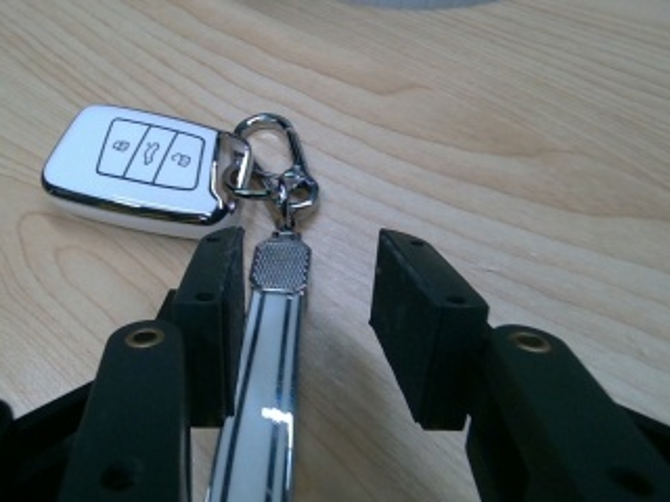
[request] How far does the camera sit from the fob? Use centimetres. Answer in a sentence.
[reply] The fob sits about 13.7 centimeters away.
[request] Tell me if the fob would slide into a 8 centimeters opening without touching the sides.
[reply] Yes
